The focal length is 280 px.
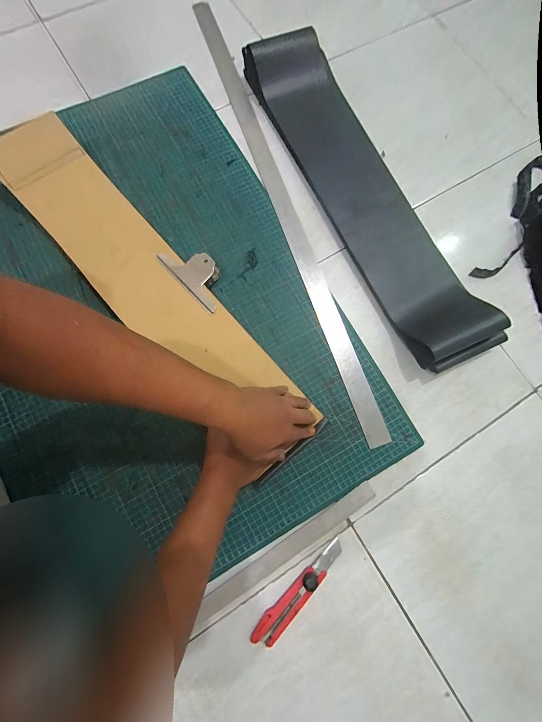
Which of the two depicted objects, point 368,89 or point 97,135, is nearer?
point 97,135

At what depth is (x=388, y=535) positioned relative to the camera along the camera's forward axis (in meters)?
0.43

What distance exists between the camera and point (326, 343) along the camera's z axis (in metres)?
0.49

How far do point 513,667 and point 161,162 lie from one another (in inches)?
39.28

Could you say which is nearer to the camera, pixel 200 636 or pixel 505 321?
pixel 200 636

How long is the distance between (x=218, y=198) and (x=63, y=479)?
55.5 centimetres

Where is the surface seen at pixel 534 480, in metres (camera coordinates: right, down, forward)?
(0.429, 0.195, 0.451)

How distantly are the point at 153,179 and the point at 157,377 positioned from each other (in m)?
0.46

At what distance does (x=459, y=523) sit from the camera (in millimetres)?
431

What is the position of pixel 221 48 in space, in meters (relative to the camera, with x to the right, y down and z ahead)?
(-0.106, -0.676, 0.599)

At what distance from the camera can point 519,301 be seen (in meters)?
0.51

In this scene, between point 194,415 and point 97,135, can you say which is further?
point 97,135

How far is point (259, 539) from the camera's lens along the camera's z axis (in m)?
0.42

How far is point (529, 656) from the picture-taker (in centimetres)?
40.1

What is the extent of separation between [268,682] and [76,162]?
0.88 meters

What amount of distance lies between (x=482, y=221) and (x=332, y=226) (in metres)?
0.30

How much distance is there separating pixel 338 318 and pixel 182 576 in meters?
0.43

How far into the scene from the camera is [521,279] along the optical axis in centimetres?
52.1

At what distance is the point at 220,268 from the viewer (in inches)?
19.71

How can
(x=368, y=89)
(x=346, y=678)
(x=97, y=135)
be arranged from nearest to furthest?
(x=346, y=678) → (x=97, y=135) → (x=368, y=89)

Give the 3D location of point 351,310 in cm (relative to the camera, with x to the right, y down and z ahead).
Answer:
(14.6, -9.1, 50.2)

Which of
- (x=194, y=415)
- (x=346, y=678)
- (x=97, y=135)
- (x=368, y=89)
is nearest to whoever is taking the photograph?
(x=194, y=415)

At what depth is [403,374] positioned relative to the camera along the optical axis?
483mm
